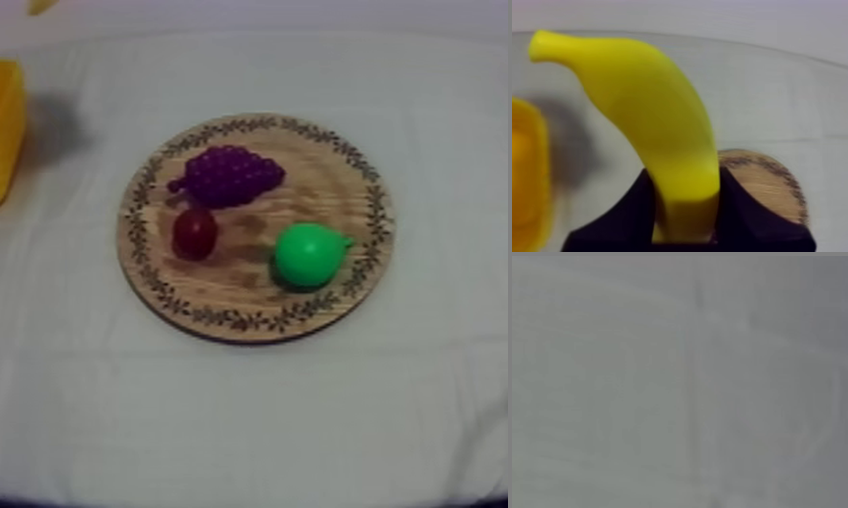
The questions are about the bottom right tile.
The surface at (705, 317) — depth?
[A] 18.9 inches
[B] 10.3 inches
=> A
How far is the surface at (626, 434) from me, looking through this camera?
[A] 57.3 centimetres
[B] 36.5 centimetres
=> B
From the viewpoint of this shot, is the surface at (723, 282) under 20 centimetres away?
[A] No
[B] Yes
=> A
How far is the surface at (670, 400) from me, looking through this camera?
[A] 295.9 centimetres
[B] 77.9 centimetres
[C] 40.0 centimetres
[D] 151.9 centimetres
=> C
